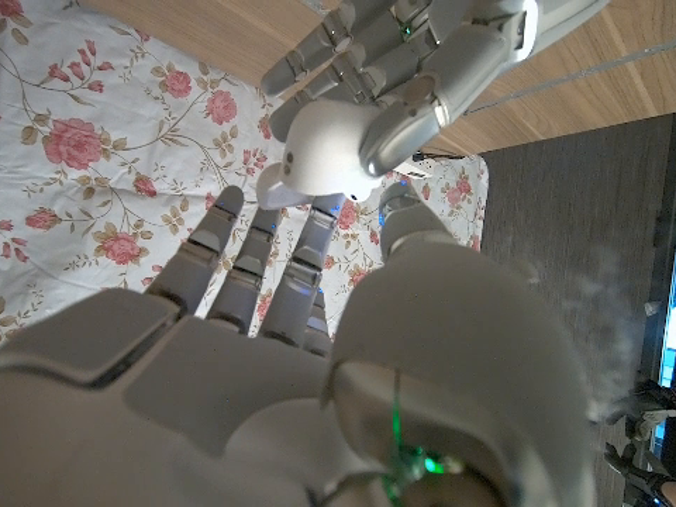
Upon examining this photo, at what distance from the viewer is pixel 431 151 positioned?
89.3 cm

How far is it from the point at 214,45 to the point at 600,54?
601 millimetres

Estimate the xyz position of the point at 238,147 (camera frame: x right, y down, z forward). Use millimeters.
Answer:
(-218, -212, 663)

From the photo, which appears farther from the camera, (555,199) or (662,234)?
(555,199)

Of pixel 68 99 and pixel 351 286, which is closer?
pixel 68 99

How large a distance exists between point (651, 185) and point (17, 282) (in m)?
2.074

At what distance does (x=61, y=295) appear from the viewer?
48.5 centimetres

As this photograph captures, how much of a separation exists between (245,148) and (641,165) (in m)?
1.657

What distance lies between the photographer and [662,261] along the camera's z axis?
143.3 centimetres

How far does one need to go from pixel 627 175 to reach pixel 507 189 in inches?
17.30

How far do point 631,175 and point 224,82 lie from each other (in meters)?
1.698

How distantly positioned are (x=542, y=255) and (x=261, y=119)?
5.280 feet

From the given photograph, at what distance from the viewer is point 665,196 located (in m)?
1.424

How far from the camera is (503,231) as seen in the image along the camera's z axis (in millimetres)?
1833

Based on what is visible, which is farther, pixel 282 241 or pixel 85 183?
pixel 282 241

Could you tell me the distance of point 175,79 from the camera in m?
0.582

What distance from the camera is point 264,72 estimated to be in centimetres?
62.0

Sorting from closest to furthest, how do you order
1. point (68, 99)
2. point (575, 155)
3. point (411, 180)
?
1. point (68, 99)
2. point (411, 180)
3. point (575, 155)

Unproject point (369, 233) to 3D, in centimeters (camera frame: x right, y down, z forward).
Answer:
(8.3, -5.2, 90.0)

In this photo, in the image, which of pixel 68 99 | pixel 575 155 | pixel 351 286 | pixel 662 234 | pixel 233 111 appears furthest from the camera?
pixel 575 155

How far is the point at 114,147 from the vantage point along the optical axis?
53.2 cm

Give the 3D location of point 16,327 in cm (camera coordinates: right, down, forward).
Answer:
(-52.6, 11.1, 45.0)

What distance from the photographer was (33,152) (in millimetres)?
462
